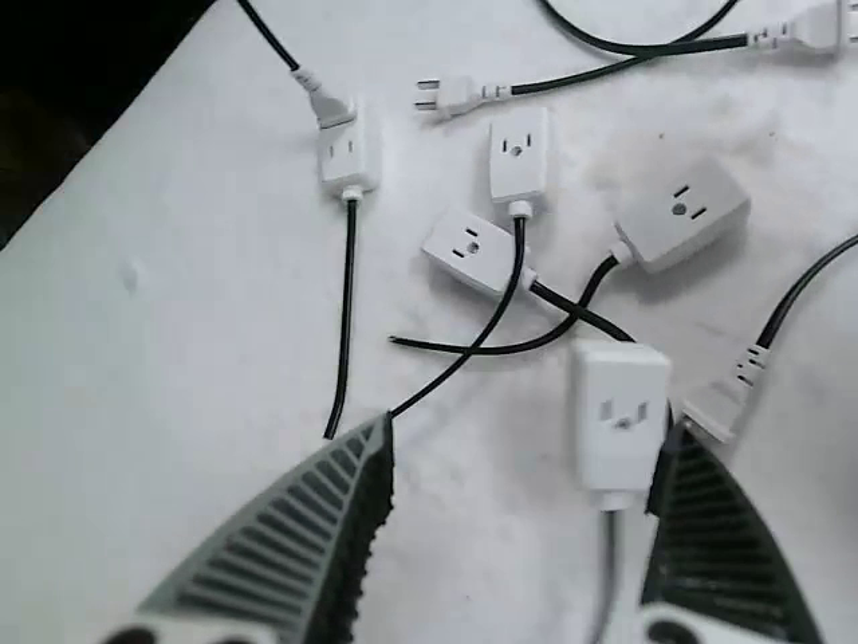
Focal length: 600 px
The breadth of the plug at 687,213 is about 3.0 cm.
